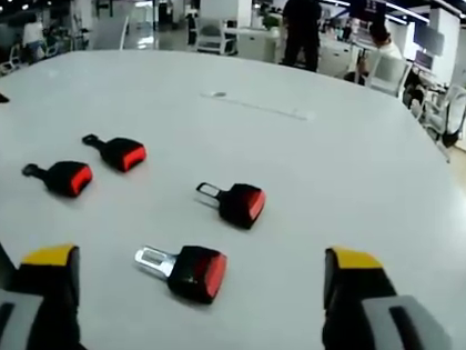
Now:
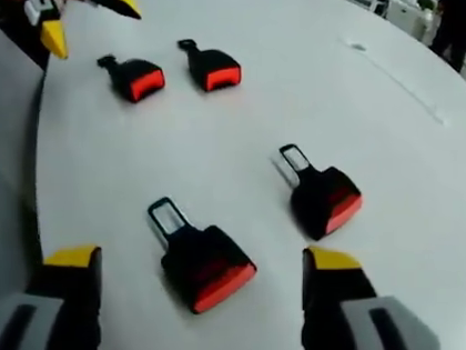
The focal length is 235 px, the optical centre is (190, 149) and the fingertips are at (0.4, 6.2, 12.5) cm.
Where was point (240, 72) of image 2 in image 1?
[144, 150]
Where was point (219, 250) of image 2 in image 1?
[196, 258]
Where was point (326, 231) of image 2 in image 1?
[252, 220]
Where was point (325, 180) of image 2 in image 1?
[235, 193]
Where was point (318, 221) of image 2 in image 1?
[244, 217]
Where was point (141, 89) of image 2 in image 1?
[78, 184]
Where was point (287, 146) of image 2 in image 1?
[200, 185]
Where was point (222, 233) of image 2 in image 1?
[193, 246]
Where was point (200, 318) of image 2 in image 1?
[212, 305]
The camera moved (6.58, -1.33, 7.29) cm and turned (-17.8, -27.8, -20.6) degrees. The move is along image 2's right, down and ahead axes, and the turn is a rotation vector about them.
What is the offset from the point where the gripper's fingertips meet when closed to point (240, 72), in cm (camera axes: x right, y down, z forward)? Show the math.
Match in image 1: (144, 150)
Lens distortion: too large to triangulate
Estimated depth ≈ 27.1 cm
Right of the camera ≈ 6.1 cm
Down from the camera ≈ -9.3 cm
From the fingertips = (right, down, depth) − fingertips = (6.1, -9.3, 27.1) − (0.4, 6.2, 12.5) = (5.7, -15.5, 14.6) cm
Between the fingers? no
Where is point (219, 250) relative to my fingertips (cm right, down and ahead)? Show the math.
Match in image 1: (196, 258)
Lens distortion: too large to triangulate
Estimated depth ≈ 13.6 cm
Right of the camera ≈ 1.8 cm
Down from the camera ≈ 6.3 cm
From the fingertips = (right, down, depth) − fingertips = (1.8, 6.3, 13.6) − (0.4, 6.2, 12.5) = (1.4, 0.1, 1.1) cm
Between the fingers? maybe
